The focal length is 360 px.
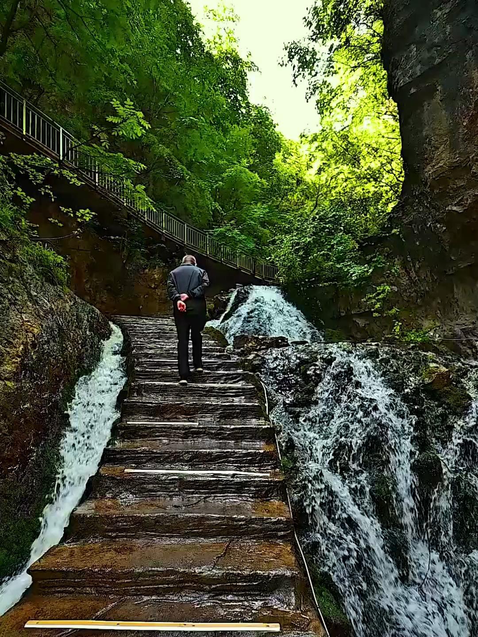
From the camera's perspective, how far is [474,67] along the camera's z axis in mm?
7316

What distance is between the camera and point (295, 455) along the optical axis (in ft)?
15.3

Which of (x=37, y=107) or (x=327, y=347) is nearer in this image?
(x=327, y=347)

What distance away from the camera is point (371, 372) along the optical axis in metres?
5.83

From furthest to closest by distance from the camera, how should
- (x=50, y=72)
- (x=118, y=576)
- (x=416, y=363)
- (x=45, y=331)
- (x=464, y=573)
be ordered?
(x=50, y=72)
(x=416, y=363)
(x=45, y=331)
(x=464, y=573)
(x=118, y=576)

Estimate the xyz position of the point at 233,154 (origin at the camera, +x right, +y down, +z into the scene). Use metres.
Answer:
(-0.25, -8.16, 18.03)

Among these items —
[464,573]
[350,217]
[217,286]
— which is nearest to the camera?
[464,573]

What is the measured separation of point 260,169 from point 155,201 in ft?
31.0

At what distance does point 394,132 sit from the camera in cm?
1435

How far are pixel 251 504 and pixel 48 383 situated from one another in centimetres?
286

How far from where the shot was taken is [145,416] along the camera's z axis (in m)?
4.18

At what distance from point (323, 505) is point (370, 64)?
538 inches

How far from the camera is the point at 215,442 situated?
3.74 m

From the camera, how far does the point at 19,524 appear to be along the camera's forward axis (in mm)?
3383

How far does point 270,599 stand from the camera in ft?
7.06

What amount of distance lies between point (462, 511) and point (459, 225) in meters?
6.14

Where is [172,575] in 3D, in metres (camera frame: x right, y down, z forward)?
(-0.40, 1.57, 2.21)

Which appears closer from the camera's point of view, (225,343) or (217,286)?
(225,343)

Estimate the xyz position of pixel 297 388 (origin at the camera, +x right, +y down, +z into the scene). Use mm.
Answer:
(943, 1121, 5844)

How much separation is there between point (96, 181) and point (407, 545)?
10655 millimetres

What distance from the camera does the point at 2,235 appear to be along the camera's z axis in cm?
494

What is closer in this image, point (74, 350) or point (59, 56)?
point (74, 350)

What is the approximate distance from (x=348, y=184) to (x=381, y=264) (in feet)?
18.3
